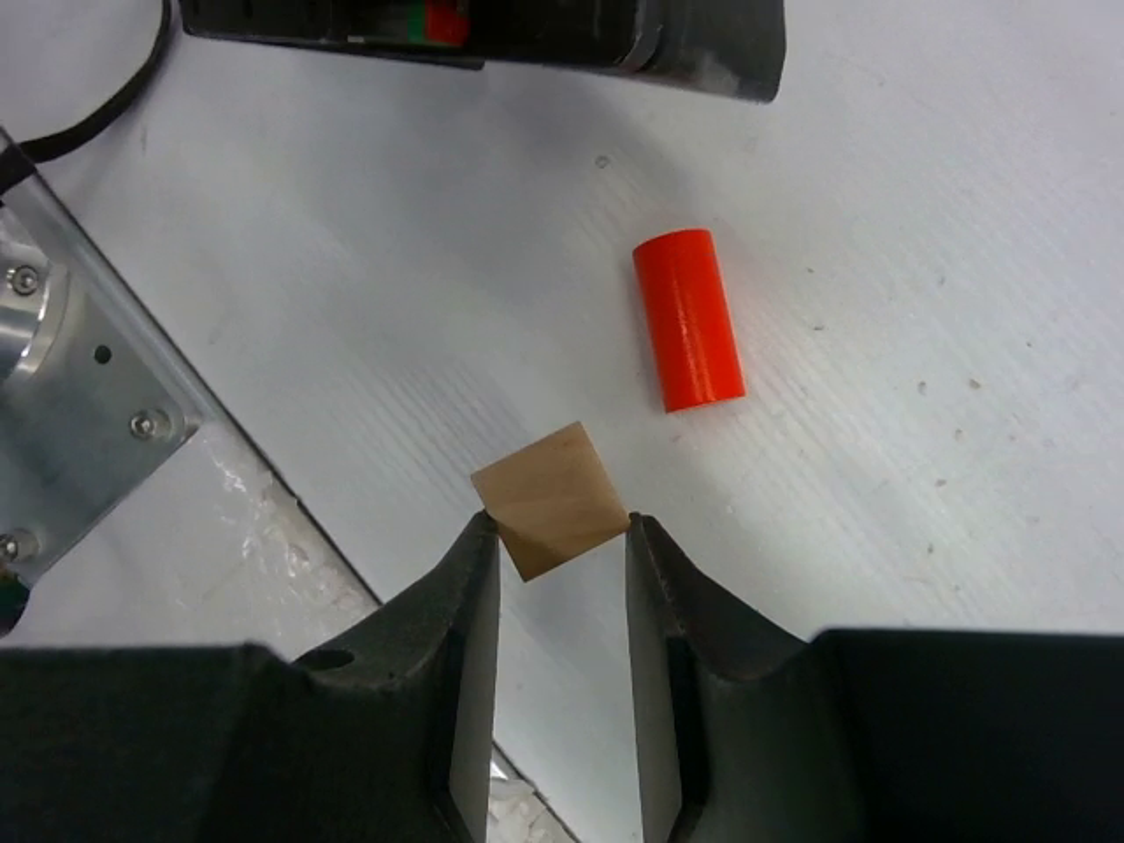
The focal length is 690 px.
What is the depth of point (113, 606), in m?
0.219
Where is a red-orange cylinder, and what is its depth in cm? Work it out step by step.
Position in the image: (677, 264)
Endpoints: (671, 235), (706, 403)
Apparent size = sqrt((706 - 671)^2 + (403 - 235)^2) = 172 px
Actual size: about 4.6 cm
Depth = focal length * actual size / apparent size = 690 * 4.6 / 172 = 18.5 cm
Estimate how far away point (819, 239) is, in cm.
19.7
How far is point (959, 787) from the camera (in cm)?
3.1
